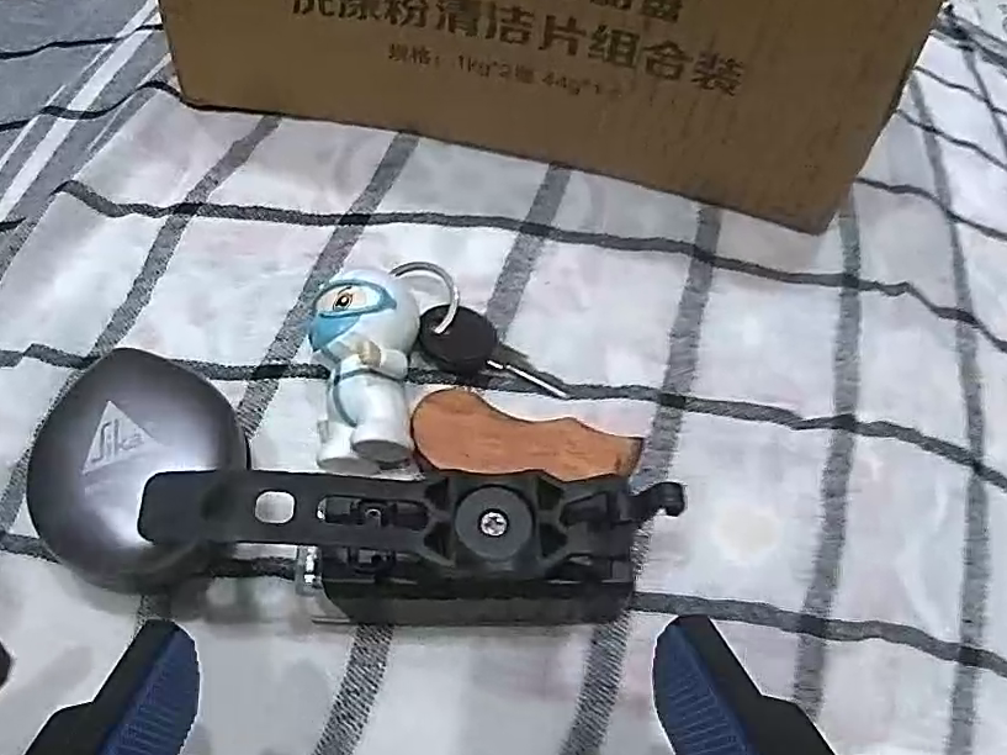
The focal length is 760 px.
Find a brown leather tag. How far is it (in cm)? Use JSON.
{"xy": [512, 444], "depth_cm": 17.3}
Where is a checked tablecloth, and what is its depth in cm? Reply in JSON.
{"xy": [968, 568], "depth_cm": 16.6}
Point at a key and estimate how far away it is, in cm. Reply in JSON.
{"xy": [475, 339], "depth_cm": 19.6}
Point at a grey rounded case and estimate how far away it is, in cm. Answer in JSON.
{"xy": [132, 463], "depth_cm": 15.3}
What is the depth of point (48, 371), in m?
0.20
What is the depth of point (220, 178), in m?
0.23
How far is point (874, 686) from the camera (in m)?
0.15
